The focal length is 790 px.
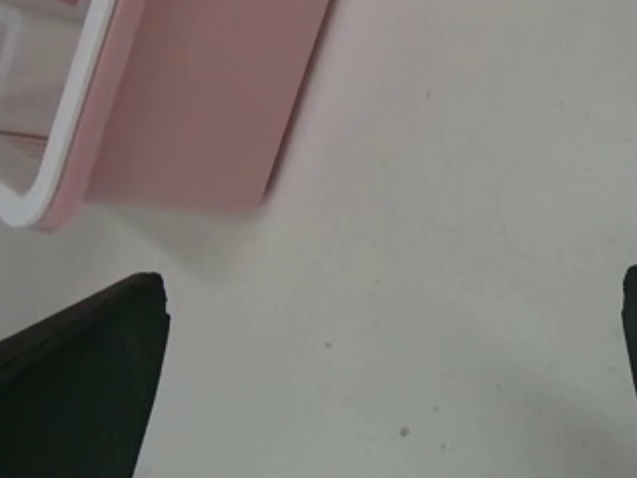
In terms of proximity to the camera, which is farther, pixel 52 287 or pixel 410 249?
pixel 52 287

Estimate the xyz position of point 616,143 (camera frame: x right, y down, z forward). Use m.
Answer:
(0.130, -0.042, 0.331)

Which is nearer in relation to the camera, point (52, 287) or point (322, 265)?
point (322, 265)

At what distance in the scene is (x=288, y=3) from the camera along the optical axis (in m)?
0.446

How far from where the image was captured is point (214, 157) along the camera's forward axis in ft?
1.480

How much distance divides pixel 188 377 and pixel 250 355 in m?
0.063

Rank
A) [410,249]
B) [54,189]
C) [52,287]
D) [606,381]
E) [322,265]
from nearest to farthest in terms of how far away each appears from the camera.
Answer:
1. [606,381]
2. [54,189]
3. [410,249]
4. [322,265]
5. [52,287]

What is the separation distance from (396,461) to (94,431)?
29.6 cm

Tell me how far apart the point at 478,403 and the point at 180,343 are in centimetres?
24.0

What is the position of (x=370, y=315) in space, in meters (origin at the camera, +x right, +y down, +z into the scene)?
(0.028, 0.040, 0.423)

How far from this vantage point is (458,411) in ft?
1.229

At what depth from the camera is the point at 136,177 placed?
41.8 centimetres

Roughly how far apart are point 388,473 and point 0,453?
32.5cm

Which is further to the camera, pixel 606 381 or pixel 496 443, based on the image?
pixel 496 443

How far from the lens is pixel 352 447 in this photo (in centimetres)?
42.0

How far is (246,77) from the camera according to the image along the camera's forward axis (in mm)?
444

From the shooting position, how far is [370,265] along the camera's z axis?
0.428 metres

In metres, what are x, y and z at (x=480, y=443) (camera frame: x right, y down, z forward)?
(0.075, 0.093, 0.362)

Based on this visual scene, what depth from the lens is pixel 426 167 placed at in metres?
0.408

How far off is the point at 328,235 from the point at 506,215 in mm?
119

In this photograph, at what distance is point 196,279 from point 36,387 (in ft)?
1.429

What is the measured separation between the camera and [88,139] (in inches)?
14.95

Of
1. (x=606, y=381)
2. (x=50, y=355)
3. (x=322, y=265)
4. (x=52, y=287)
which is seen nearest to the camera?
(x=50, y=355)
